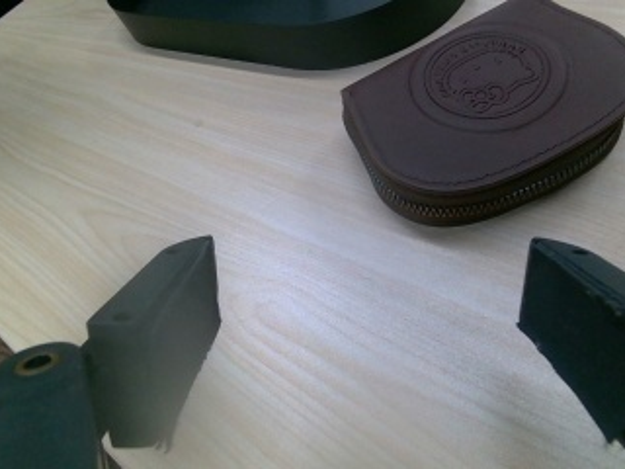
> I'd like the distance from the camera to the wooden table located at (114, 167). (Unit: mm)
Maybe 259 millimetres.
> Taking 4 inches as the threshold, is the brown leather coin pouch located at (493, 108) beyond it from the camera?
Yes.
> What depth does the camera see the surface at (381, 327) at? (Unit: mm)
Estimated at 154 millimetres.
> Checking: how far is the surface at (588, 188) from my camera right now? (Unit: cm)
Roughly 15.7 centimetres.
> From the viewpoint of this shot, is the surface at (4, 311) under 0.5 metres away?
Yes.
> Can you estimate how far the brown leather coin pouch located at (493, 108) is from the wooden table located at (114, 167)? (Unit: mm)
Roughly 213 millimetres in a straight line.
